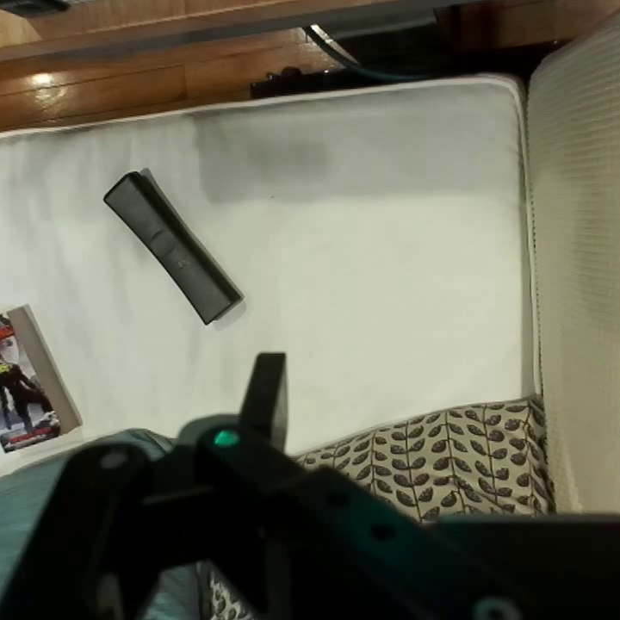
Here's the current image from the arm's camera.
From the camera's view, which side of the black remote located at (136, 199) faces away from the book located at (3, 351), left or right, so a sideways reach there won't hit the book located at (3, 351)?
right

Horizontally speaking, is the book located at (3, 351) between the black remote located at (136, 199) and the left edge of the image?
yes

